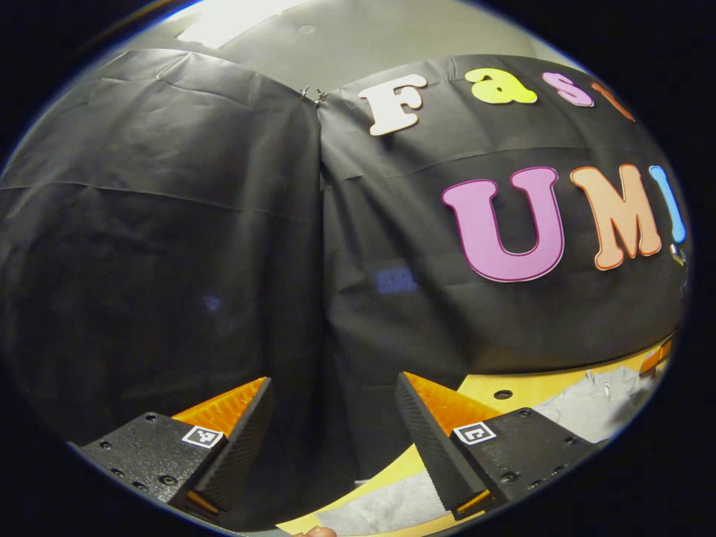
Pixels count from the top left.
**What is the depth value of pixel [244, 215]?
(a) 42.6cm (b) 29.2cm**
(a)

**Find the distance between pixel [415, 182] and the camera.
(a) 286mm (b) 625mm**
(b)

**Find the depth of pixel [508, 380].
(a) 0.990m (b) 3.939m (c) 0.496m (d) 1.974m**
(c)

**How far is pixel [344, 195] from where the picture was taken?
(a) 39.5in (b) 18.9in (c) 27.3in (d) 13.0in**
(c)

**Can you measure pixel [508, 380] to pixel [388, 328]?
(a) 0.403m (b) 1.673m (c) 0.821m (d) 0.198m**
(a)

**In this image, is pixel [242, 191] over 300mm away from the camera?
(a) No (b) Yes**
(b)

